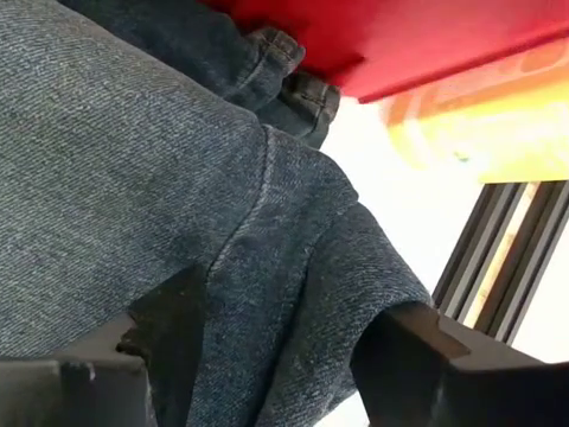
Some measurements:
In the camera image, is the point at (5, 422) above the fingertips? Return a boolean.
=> false
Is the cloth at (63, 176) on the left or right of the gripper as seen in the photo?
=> left
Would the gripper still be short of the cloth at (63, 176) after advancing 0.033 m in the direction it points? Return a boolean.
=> false
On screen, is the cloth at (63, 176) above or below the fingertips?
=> above
